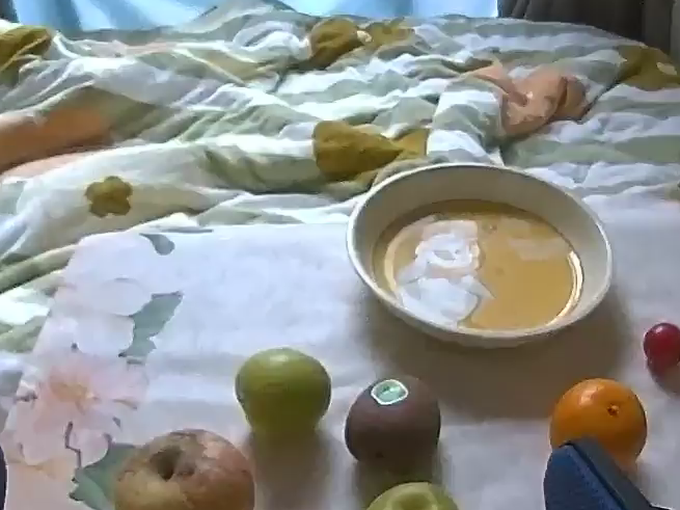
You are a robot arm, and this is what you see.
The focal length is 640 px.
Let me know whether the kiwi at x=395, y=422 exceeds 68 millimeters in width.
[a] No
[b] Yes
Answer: [a]
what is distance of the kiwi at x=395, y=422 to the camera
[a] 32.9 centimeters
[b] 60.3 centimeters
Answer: [a]
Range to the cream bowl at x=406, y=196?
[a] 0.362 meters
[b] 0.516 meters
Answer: [b]
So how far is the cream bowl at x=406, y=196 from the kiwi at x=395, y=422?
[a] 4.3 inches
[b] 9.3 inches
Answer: [b]
